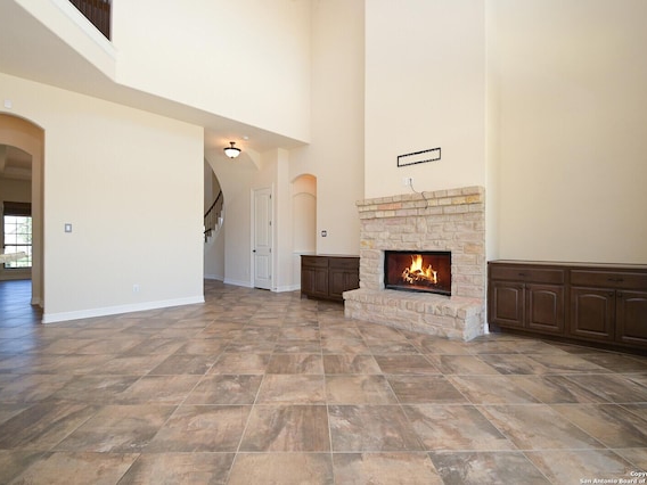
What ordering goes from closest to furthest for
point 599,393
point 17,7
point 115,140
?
point 599,393 < point 17,7 < point 115,140

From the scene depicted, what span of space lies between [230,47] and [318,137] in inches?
90.7

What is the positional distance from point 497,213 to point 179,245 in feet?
17.0

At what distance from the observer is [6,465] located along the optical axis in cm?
153

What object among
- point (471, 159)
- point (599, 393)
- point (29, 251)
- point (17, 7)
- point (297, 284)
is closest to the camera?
point (599, 393)

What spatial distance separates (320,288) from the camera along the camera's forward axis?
20.0 feet

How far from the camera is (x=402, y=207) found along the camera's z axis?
4666mm

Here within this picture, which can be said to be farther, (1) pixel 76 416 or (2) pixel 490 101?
(2) pixel 490 101

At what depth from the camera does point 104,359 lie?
2988mm

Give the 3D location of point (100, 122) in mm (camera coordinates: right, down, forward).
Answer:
(-3425, -1847, 4757)

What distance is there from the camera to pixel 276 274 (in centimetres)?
722

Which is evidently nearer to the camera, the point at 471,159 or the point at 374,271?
the point at 471,159

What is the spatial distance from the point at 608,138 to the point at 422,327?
123 inches

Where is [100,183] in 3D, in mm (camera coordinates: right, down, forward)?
(-3423, -901, 4753)

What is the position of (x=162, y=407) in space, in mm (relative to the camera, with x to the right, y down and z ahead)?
(-1102, 1122, 2126)

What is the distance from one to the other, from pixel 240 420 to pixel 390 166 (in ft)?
13.4

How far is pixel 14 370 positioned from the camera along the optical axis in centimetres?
269

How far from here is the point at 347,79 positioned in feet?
20.5

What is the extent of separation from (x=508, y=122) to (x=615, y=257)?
2.15 m

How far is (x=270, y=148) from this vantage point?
734 cm

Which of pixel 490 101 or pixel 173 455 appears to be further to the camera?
pixel 490 101

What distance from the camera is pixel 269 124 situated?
242 inches

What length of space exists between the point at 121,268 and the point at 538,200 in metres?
6.21
